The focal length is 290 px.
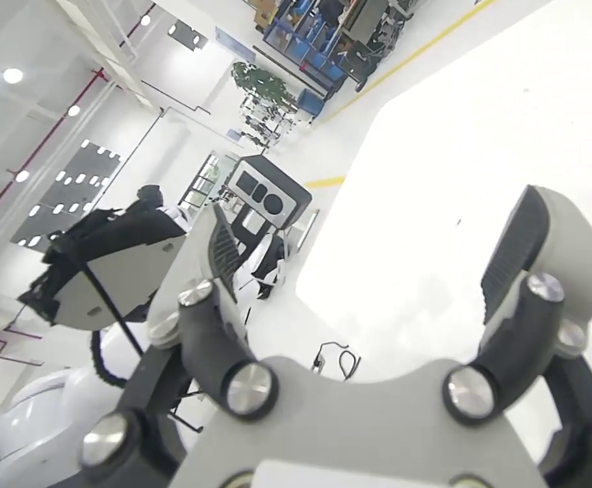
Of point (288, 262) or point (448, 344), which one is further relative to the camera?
point (288, 262)

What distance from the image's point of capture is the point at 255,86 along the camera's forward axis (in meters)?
5.803

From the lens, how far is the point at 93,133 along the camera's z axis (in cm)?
753.7

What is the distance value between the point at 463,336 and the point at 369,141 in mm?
592

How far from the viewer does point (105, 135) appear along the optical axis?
7.589 metres

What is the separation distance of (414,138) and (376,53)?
12.509 feet

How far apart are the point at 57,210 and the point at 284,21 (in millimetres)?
6412

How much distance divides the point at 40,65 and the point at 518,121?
8.794m

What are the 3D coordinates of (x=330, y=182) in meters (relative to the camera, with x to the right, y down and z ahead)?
(0.392, -0.686, 3.123)

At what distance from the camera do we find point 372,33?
3.402m

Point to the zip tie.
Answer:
(114, 307)

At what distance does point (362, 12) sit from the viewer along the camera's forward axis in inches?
129.10

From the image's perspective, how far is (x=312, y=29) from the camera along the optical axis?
434.1 cm

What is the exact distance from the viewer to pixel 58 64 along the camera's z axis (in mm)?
6781

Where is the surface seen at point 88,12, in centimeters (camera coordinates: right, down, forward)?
(-391.5, -447.8, 582.7)

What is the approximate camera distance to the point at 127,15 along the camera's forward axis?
6.824 meters

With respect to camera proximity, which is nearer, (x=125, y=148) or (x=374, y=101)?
(x=374, y=101)

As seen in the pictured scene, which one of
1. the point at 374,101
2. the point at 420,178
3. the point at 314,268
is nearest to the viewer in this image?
the point at 420,178
